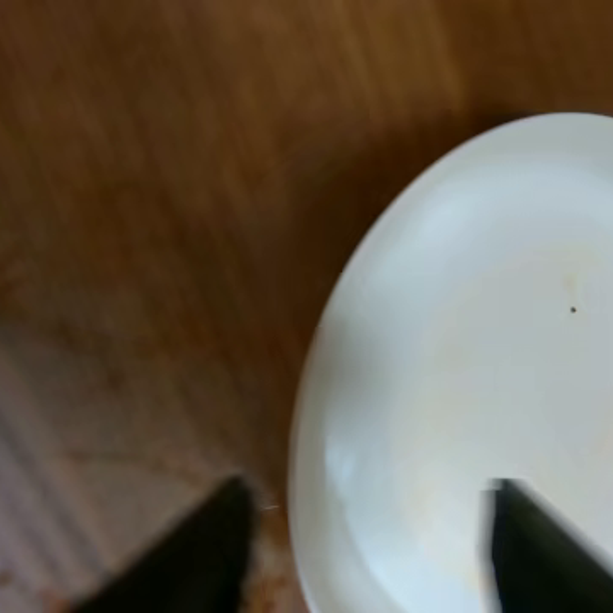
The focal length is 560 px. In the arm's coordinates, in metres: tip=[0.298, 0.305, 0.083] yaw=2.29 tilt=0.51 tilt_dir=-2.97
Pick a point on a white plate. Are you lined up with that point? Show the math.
White plate: pixel (540, 360)
Where the gripper would land: (293, 404)
Gap right in the image ≈ 0.086 m
Gap up in the image ≈ 0.014 m
Image right, in the arm's axes = (cos(yaw), sin(yaw)) = (cos(2.29), sin(2.29)) = (-0.659, 0.752)
Image up, in the arm's axes = (-sin(yaw), cos(yaw)) = (-0.752, -0.659)
Move = gap right × image right + gap up × image up = 0.086 × (-0.659, 0.752) + 0.014 × (-0.752, -0.659) = (-0.067, 0.055) m
Target = tip + move = (0.298, 0.305) + (-0.067, 0.055) = (0.231, 0.360) m
Length of the move = √((-0.067)² + 0.055²) = 0.087 m
Lined up (within 0.02 m)? 0.087 ≥ 0.02, so no
